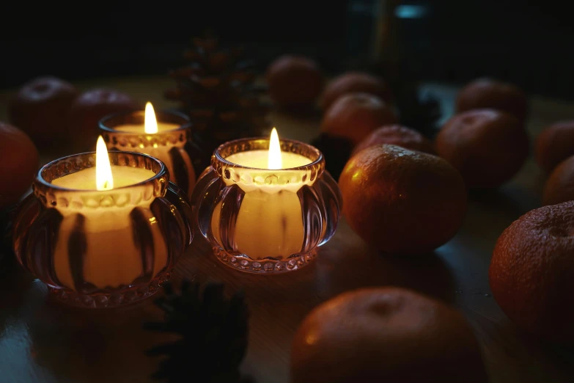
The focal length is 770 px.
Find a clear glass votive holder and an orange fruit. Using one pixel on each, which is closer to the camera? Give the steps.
Clear glass votive holder: pixel (102, 232), depth ≈ 35.6 cm
Orange fruit: pixel (402, 199), depth ≈ 41.6 cm
Compare the depths: 35.6 < 41.6
Closer: clear glass votive holder
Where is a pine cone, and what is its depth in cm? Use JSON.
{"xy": [219, 94], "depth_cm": 58.0}
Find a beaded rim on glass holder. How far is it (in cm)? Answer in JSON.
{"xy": [98, 195], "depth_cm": 34.9}
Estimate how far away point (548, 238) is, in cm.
35.8
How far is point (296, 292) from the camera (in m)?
0.394
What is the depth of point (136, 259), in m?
0.361
